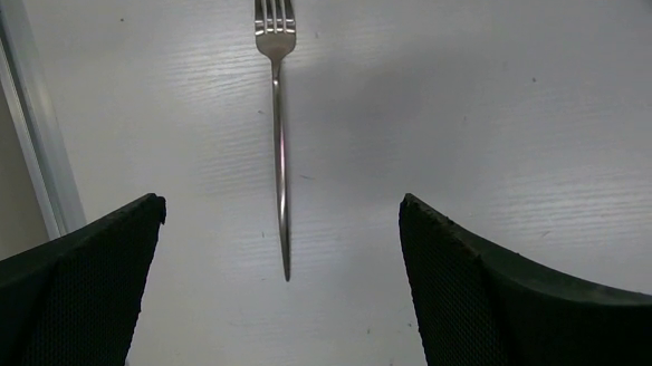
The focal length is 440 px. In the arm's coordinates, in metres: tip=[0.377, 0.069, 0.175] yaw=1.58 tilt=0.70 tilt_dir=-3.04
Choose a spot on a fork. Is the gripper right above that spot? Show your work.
Fork: at (278, 104)
Going straight down, the gripper lands at: (304, 133)
Gap right in the image: about -0.018 m
Gap up in the image: about 0.020 m
Image right, in the arm's axes = (cos(yaw), sin(yaw)) = (cos(1.58), sin(1.58)) = (-0.009, 1.000)
Image up, in the arm's axes = (-sin(yaw), cos(yaw)) = (-1.000, -0.009)
Move = gap right * image right + gap up * image up = -0.018 * (-0.009, 1.000) + 0.020 * (-1.000, -0.009) = (-0.020, -0.018) m
New position = tip + move = (0.377, 0.069) + (-0.020, -0.018) = (0.357, 0.051) m
Length of the move = sqrt((-0.020)^2 + (-0.018)^2) = 0.027 m
Lined up (within 0.02 m)? 0.027 >= 0.02, so no
